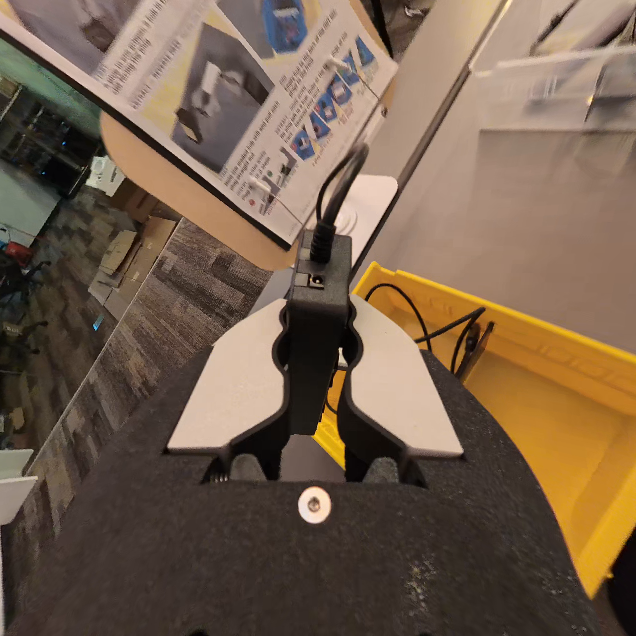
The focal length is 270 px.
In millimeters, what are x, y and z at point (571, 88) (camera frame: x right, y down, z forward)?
(309, -280, 326)

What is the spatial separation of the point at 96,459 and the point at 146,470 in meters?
2.574

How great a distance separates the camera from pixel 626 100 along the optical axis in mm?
310

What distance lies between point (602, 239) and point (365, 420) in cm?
42.0

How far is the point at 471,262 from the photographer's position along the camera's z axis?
376 mm

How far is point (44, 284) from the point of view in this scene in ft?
13.246

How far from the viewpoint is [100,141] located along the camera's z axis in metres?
4.578

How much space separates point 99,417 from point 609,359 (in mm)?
2745

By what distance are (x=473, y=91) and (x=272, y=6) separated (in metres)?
0.383

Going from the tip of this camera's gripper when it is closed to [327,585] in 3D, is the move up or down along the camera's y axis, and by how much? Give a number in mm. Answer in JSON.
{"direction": "down", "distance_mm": 49}

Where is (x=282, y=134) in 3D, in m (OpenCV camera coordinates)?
(-0.042, -0.218, 0.317)

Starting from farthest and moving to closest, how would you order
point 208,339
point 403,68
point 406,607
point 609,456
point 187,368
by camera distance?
point 208,339
point 403,68
point 609,456
point 187,368
point 406,607

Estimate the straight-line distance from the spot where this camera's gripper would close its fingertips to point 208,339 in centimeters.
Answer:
173.1

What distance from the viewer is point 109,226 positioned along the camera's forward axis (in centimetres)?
343.7

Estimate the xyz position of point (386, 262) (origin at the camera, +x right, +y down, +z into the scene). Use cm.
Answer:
(11.3, -9.3, 44.3)

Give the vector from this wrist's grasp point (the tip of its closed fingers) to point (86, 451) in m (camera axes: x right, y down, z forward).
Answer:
(-1.722, 1.000, 1.840)

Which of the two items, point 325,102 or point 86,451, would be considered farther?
point 86,451

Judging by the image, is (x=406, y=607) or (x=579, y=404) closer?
(x=406, y=607)

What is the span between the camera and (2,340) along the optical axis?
3.354 m

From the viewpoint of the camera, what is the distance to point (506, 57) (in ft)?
1.347

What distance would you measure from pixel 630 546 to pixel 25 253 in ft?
24.565

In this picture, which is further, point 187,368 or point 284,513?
point 187,368

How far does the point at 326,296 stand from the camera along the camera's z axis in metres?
0.102

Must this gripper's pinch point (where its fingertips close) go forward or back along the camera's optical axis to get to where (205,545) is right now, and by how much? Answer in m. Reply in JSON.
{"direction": "back", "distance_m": 0.100}

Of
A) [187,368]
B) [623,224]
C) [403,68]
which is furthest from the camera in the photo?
[403,68]

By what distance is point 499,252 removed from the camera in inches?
14.28

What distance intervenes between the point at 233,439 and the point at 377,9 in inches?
47.07
